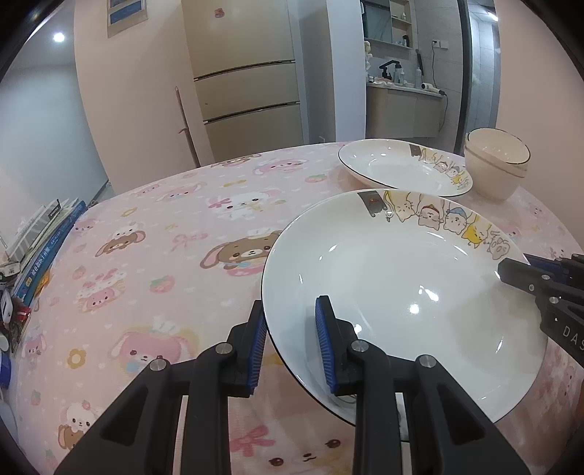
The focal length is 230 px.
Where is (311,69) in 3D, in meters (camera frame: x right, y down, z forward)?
(0.135, -1.230, 1.203)

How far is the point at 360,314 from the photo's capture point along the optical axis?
0.144m

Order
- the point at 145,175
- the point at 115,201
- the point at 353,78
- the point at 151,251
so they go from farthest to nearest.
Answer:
the point at 145,175, the point at 353,78, the point at 115,201, the point at 151,251

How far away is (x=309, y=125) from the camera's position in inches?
62.72

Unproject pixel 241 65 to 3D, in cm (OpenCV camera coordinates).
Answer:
(-24.7, -88.1, 80.8)

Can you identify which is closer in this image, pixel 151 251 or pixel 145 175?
pixel 151 251

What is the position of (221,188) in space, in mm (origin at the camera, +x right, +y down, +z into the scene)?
(-105, -87, 316)

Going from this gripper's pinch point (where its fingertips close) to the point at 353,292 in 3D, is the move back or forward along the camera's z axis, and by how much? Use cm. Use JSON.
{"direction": "forward", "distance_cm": 2.6}

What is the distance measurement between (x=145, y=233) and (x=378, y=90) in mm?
1568

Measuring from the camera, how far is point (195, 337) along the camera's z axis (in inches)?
5.78

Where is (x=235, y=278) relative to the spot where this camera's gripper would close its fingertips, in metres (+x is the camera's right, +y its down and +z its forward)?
(-0.048, -0.007, 0.056)

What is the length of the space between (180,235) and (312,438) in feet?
0.788

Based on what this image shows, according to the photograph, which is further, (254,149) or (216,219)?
(254,149)

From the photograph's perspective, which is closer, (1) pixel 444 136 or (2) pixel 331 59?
(2) pixel 331 59

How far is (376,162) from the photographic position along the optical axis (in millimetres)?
339

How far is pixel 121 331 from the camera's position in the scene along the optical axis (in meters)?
0.148

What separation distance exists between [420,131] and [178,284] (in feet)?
6.416

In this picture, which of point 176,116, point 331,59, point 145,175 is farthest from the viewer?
point 145,175

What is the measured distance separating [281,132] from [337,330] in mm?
1226

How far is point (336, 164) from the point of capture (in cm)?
34.2

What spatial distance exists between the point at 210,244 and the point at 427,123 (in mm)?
1960

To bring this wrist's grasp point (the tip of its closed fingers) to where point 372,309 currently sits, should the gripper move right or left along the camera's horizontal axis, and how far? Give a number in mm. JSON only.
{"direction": "right", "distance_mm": 57}

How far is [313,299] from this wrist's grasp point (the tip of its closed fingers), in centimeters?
1.8

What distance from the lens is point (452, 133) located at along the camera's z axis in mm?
1425

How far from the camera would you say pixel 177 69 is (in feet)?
3.265

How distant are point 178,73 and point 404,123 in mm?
1658

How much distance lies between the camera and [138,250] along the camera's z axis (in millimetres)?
230
